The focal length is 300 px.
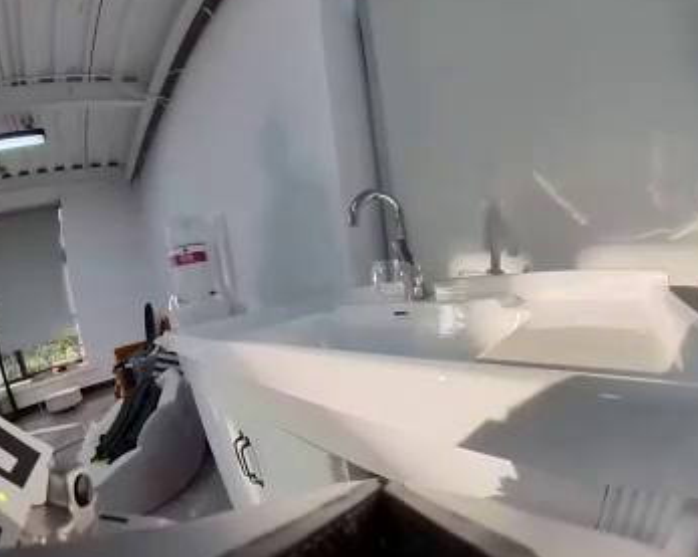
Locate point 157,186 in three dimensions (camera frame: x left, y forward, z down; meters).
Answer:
(1.739, 2.637, -0.884)

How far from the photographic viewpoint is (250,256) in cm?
137.2

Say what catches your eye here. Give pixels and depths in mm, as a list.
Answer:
- sink [526, 358]: 233 mm

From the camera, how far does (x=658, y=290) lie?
328 mm

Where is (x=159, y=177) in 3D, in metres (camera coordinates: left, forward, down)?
(1.679, 2.569, -0.932)

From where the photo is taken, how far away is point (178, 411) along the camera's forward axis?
1.20m

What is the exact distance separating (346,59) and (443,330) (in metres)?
0.93

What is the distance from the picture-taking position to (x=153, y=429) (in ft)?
3.54

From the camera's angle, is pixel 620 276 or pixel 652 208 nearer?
pixel 620 276

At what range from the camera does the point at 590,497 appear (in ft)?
0.39

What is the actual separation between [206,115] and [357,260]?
1424 millimetres

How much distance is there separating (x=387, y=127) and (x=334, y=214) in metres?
0.32

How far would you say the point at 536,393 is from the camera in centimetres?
11.9

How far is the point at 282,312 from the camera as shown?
0.87 m

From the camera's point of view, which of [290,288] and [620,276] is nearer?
[620,276]

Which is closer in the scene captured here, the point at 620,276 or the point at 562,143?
the point at 620,276

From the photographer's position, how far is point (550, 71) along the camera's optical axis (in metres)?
0.58

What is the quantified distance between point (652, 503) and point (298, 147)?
114.6 cm
